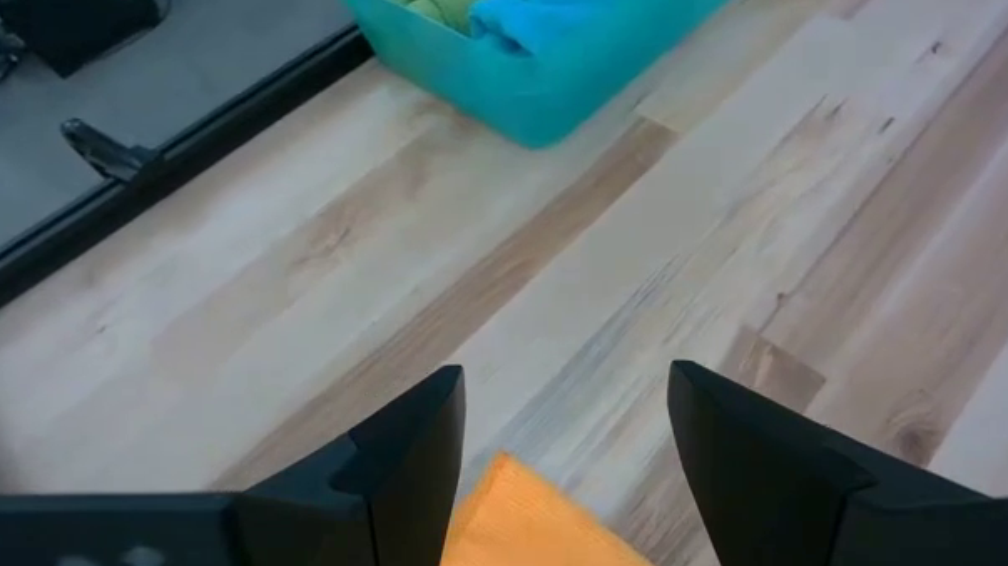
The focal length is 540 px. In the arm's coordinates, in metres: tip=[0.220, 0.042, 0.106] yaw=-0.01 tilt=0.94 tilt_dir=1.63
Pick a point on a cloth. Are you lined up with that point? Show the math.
Cloth: at (525, 540)
Spot straight below the gripper: (570, 505)
Offset right in the picture ≈ -0.017 m
Offset up in the picture ≈ -0.011 m
Picture right, in the arm's axes = (cos(yaw), sin(yaw)) = (cos(-0.01), sin(-0.01)) = (1.000, -0.010)
Picture up, in the arm's axes = (-sin(yaw), cos(yaw)) = (0.010, 1.000)
Move = offset right · picture right + offset up · picture up = -0.017 · (1.000, -0.010) + (-0.011) · (0.010, 1.000) = (-0.017, -0.011) m
Target = tip + move = (0.220, 0.042) + (-0.017, -0.011) = (0.203, 0.031) m
Length of the move = √((-0.017)² + (-0.011)²) = 0.02025 m
Lined up (within 0.02 m)? 0.02025 ≥ 0.02, so no
